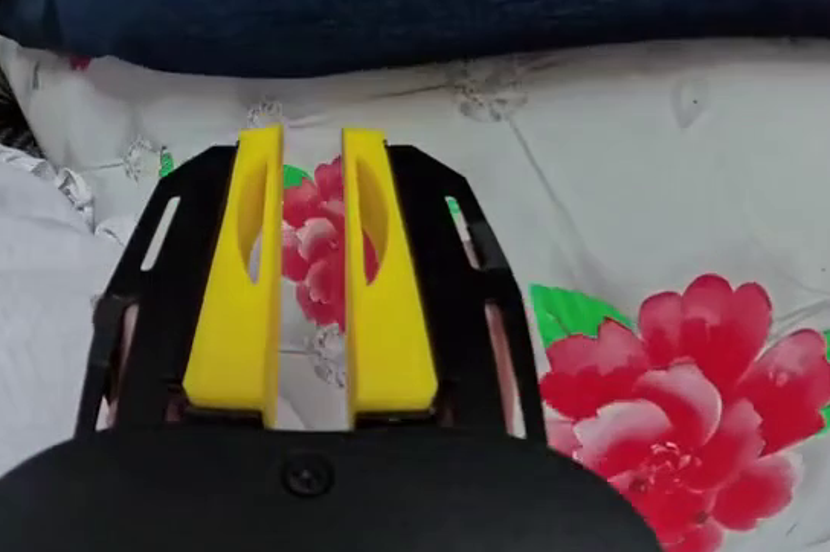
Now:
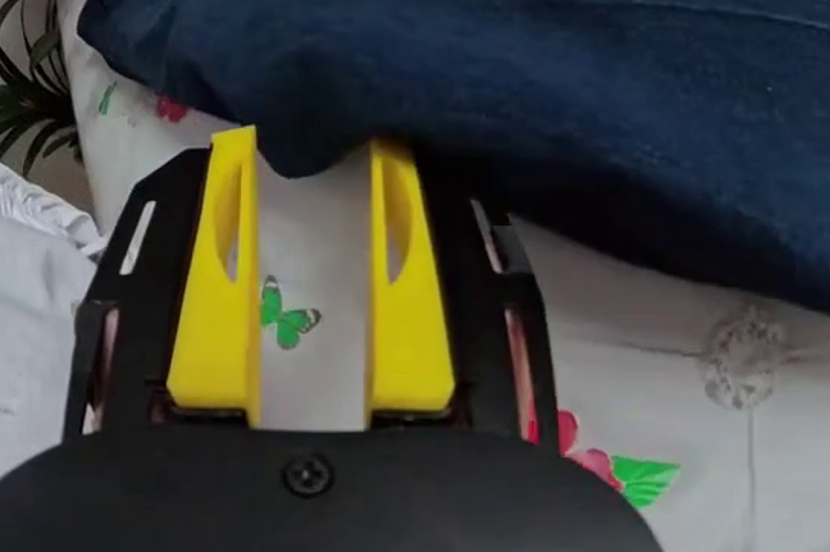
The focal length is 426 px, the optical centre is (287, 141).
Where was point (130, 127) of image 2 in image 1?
[57, 90]
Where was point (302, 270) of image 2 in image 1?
[181, 133]
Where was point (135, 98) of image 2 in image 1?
[54, 65]
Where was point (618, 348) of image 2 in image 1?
[383, 103]
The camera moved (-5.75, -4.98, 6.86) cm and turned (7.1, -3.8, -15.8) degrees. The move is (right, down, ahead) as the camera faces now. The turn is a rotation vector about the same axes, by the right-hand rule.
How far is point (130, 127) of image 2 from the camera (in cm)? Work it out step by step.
In image 1: (57, 90)
Lens distortion: too large to triangulate
Depth: about 35.7 cm
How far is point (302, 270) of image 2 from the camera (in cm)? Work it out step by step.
In image 1: (181, 133)
Lens distortion: small
Corrected for the turn = (181, 133) rotated by (-7.1, 3.8, 15.8) degrees = (209, 161)
Parallax in y = 161 - 270 = -109 px
Pixels from centre = 161 - 141 = 20 px
Depth = (focal length * move down - pixels from centre * move ahead) / parallax = (426 * (-4.98) - 20 * 6.86) / (-109) = (-2121.48 - 137.2) / (-109) = -2258.68 / (-109) = 20.7 cm
